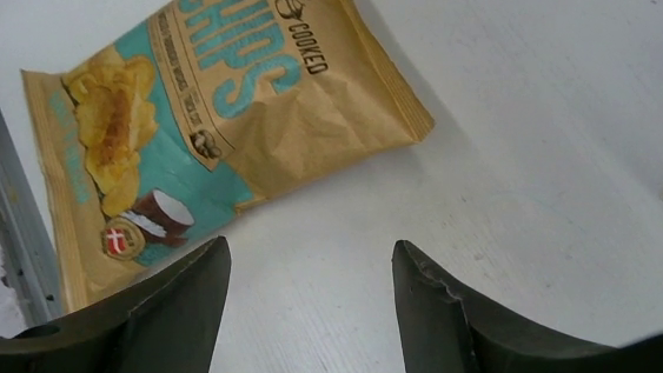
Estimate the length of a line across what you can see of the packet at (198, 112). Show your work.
Real size ≈ 14.4 cm
Endpoints: (150, 16), (246, 209)
Size in the image = sqrt((246 - 150)^2 + (209 - 16)^2) = 216 px
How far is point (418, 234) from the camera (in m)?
0.321
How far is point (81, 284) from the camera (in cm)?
30.7
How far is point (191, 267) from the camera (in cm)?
11.4
